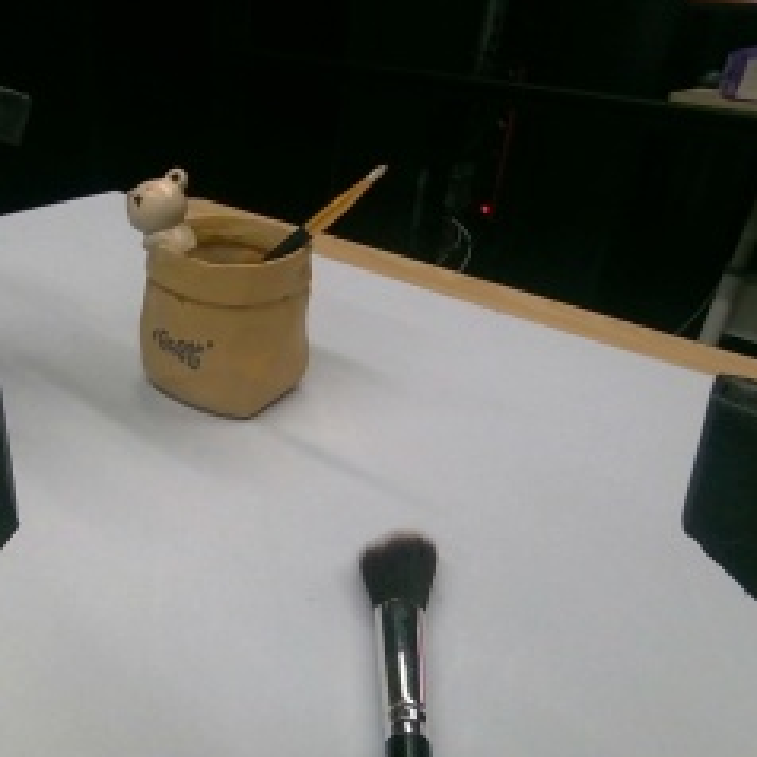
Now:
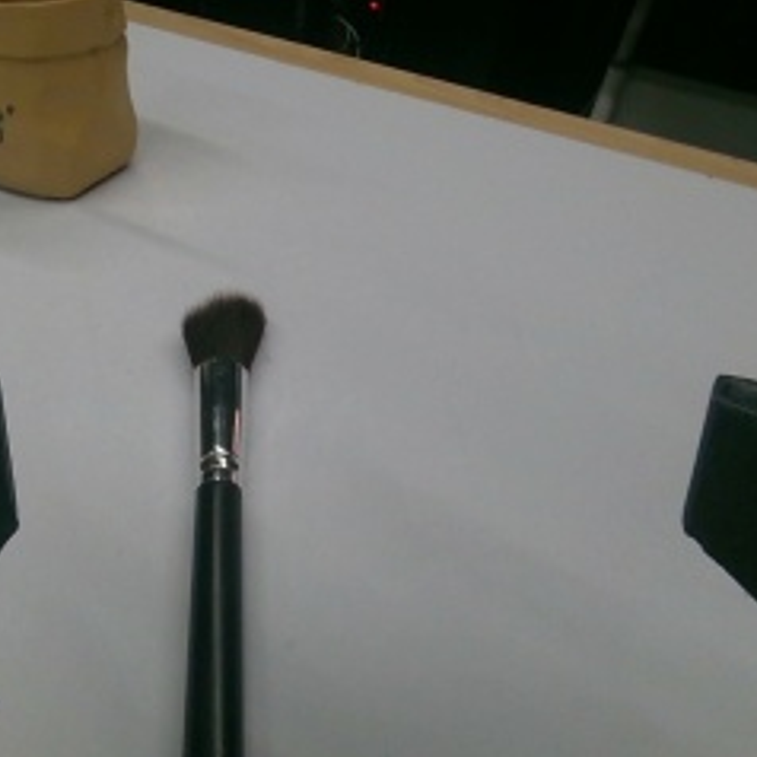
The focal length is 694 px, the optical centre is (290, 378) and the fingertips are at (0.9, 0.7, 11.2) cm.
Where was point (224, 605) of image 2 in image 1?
out of view
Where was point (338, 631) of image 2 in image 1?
out of view
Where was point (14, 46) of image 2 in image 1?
[223, 296]
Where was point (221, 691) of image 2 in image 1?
out of view
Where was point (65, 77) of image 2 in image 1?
[260, 321]
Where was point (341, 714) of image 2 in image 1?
out of view
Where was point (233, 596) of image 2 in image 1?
out of view
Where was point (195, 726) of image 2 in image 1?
out of view
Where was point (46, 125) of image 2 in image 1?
[238, 358]
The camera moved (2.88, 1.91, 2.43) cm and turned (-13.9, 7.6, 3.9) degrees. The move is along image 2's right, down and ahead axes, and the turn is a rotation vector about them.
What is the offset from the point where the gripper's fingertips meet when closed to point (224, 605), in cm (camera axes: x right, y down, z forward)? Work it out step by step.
In image 1: out of view, so can't triangulate
Depth ≈ 14.8 cm
Right of the camera = (x − centre x) × depth / focal length = (224 − 290) × 14.8 / 694 = -1.4 cm
Down from the camera = (y − centre y) × depth / focal length = (605 − 378) × 14.8 / 694 = 4.8 cm
Offset = (right, down, depth) − fingertips = (-1.4, 4.8, 14.8) − (0.9, 0.7, 11.2) = (-2.3, 4.1, 3.6) cm
Between the fingers? no
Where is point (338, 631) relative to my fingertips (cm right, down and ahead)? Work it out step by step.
In image 1: out of view, so can't triangulate
Depth ≈ 15.7 cm
Right of the camera = (x − centre x) × depth / focal length = (338 − 290) × 15.7 / 694 = 1.1 cm
Down from the camera = (y − centre y) × depth / focal length = (631 − 378) × 15.7 / 694 = 5.7 cm
Offset = (right, down, depth) − fingertips = (1.1, 5.7, 15.7) − (0.9, 0.7, 11.2) = (0.2, 5.0, 4.5) cm
Between the fingers? no
